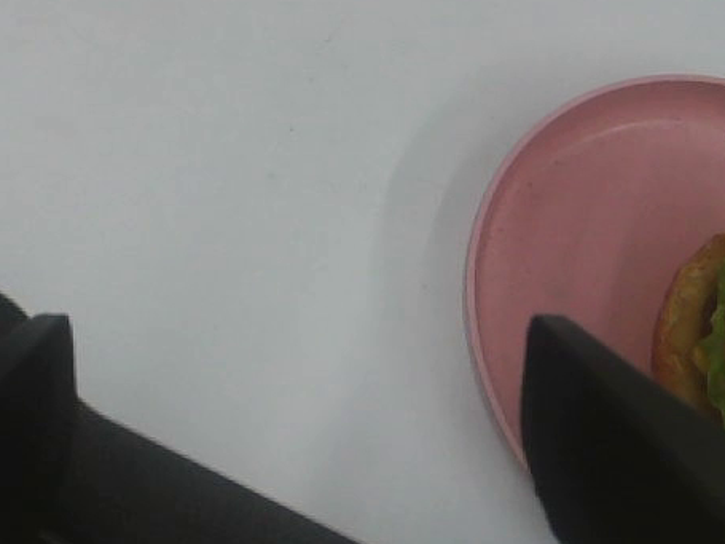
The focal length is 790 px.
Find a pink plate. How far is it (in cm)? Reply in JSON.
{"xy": [650, 165], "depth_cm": 35.3}
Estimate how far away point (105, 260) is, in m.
0.332
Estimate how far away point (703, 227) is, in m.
0.346
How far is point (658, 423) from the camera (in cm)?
8.8
